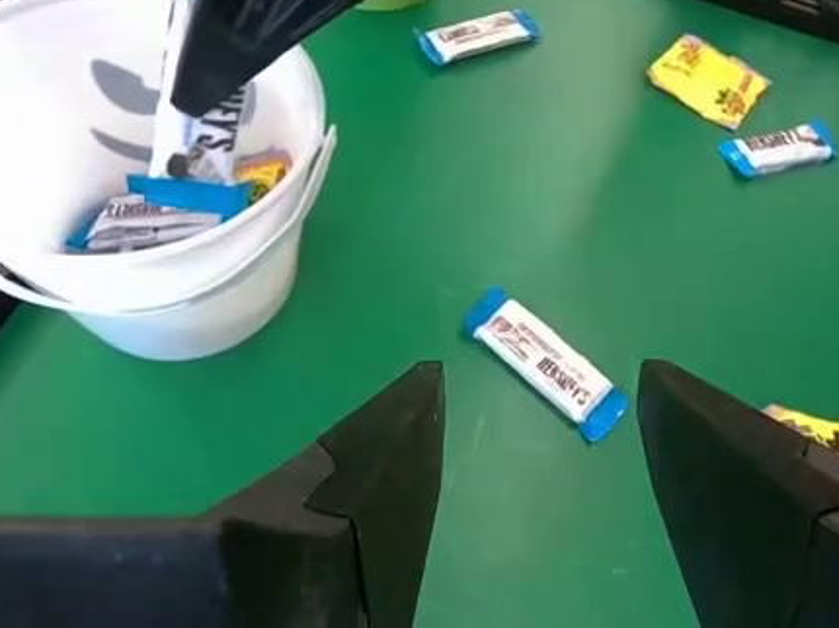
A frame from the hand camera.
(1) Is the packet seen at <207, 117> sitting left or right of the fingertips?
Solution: Left
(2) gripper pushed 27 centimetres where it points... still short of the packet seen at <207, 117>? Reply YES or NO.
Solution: NO
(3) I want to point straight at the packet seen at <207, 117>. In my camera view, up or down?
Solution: Up
